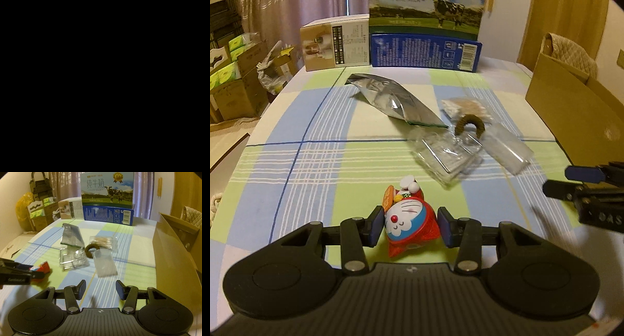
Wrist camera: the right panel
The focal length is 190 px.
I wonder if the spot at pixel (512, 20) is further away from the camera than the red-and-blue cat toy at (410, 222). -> Yes.
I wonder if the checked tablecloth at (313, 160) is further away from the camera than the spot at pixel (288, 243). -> Yes.
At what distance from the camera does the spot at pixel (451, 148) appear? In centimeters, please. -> About 23.5 centimeters from the camera.
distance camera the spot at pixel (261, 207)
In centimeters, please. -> It's roughly 18.2 centimeters from the lens.
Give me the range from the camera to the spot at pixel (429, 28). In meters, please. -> 0.378 meters from the camera.
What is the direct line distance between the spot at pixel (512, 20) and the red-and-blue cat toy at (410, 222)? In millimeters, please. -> Around 905 millimeters.
